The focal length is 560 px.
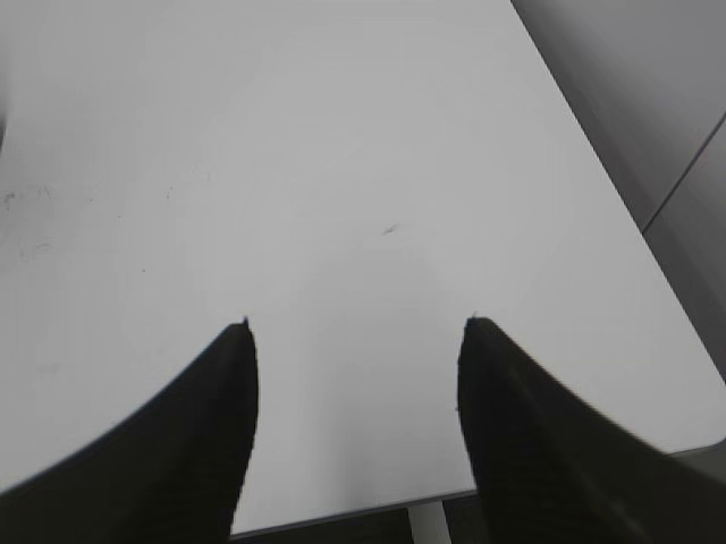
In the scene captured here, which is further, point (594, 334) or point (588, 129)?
point (588, 129)

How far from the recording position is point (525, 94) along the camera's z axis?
459mm

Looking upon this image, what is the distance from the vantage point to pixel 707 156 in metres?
0.40

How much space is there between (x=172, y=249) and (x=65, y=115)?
0.554 ft

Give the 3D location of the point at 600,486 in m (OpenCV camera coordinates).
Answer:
(0.027, 0.027, 0.064)

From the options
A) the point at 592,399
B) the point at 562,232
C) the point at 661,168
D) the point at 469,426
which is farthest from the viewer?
the point at 661,168

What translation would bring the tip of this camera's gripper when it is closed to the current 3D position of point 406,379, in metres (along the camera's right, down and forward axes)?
(0.026, 0.052, 0.217)

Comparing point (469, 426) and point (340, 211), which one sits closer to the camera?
point (469, 426)

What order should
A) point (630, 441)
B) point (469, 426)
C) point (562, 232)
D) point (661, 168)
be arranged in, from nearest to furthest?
point (630, 441) → point (469, 426) → point (562, 232) → point (661, 168)

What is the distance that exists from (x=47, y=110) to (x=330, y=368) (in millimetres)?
323

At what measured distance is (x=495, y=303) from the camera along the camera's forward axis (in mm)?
363

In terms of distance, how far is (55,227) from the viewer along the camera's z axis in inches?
15.68

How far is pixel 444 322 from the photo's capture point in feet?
1.17

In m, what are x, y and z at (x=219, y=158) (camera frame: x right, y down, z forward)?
(-0.112, -0.072, 0.429)

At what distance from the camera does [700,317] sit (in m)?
0.45

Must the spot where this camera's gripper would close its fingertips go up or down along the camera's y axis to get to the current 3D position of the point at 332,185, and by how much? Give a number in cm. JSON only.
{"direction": "up", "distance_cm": 7.5}

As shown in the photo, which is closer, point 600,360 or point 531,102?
point 600,360

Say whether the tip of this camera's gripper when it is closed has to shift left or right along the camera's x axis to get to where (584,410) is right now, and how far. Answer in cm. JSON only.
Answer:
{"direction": "right", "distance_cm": 3.4}

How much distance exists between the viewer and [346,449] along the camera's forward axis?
1.044 ft

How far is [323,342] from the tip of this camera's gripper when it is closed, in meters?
0.23

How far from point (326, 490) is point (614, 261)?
238 millimetres

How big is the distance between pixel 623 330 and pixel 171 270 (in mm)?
297

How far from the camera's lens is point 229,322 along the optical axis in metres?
0.36

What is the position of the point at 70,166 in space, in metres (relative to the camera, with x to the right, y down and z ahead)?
(-0.224, -0.065, 0.427)

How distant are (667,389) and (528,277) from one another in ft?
0.34

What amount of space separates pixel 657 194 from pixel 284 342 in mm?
326

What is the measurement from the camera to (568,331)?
0.35m
